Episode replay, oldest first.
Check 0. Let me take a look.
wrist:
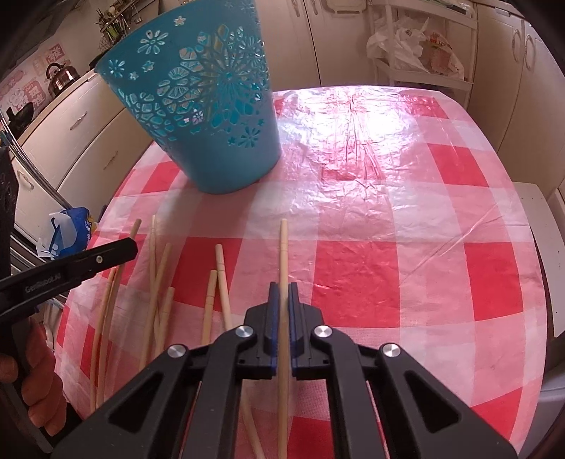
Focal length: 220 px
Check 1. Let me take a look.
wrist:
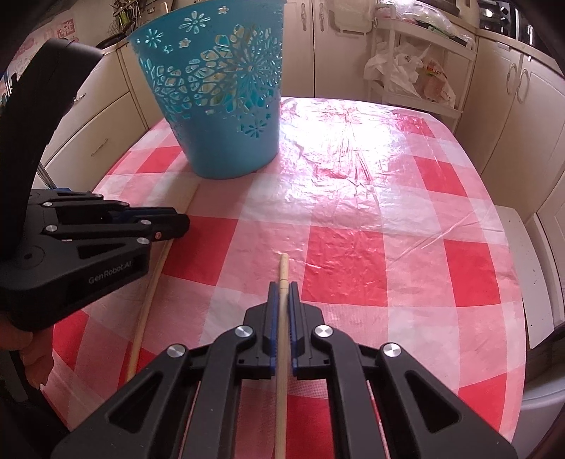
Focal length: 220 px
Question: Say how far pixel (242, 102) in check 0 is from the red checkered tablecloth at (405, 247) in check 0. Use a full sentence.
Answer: The distance separating pixel (242, 102) in check 0 and the red checkered tablecloth at (405, 247) in check 0 is roughly 0.150 m.

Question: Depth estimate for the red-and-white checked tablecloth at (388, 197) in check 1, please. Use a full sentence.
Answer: The camera sees the red-and-white checked tablecloth at (388, 197) in check 1 at a depth of 0.170 m.

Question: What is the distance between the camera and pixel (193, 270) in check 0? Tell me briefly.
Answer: The depth of pixel (193, 270) in check 0 is 0.157 m.

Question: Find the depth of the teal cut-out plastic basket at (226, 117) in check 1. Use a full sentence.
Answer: The distance from the camera to the teal cut-out plastic basket at (226, 117) in check 1 is 0.144 m.

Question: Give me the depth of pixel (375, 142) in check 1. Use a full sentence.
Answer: The distance from the camera to pixel (375, 142) in check 1 is 0.220 m.

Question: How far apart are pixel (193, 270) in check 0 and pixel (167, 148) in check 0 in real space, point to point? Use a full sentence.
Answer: Between pixel (193, 270) in check 0 and pixel (167, 148) in check 0, the distance is 0.100 m.

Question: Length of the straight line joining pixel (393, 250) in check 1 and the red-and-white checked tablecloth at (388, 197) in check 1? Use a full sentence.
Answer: In the real scene, pixel (393, 250) in check 1 and the red-and-white checked tablecloth at (388, 197) in check 1 are separated by 0.054 m, point to point.

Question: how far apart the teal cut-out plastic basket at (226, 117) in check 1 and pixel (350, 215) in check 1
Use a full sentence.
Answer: The straight-line distance between the teal cut-out plastic basket at (226, 117) in check 1 and pixel (350, 215) in check 1 is 0.123 m.

